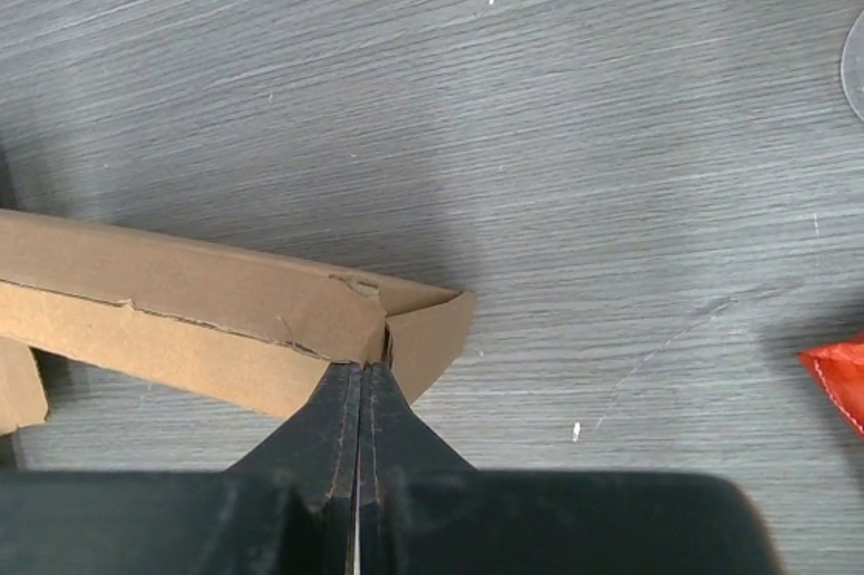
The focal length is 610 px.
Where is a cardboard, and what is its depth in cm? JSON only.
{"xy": [231, 325], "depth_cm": 16.1}
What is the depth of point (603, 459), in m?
0.266
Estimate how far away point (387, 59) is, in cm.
28.0
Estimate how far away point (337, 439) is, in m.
0.095
